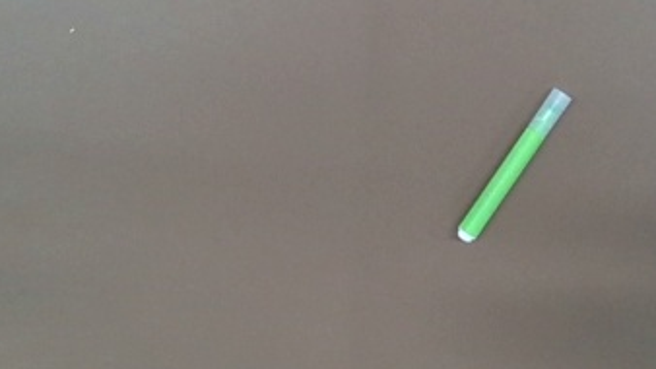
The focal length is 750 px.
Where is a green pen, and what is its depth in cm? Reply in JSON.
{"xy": [556, 103], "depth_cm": 55.5}
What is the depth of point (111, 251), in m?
0.59
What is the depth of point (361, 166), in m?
0.57
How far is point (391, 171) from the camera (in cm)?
57.4
